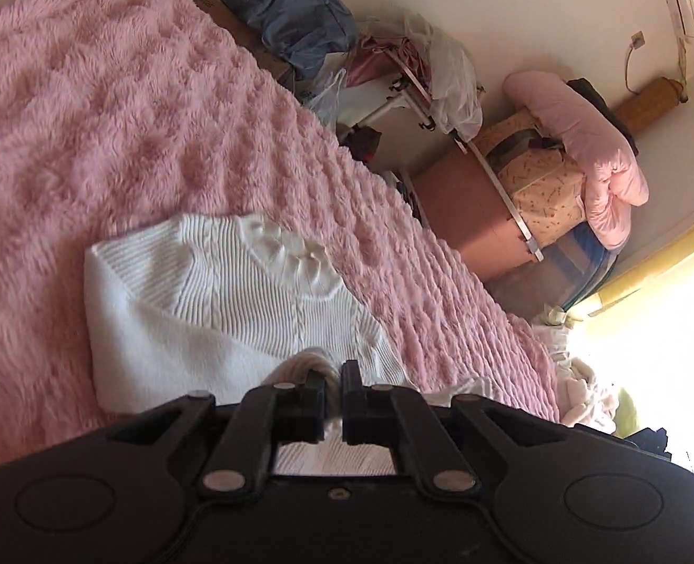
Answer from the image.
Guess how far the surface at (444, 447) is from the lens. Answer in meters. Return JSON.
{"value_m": 0.071}
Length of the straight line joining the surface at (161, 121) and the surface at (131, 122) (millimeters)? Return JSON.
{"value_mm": 48}
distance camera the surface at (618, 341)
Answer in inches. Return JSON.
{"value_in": 60.8}
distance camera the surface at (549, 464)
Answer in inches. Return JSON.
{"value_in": 2.4}
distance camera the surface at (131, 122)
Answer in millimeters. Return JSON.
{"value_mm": 339}
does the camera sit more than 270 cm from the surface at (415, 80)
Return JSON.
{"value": false}
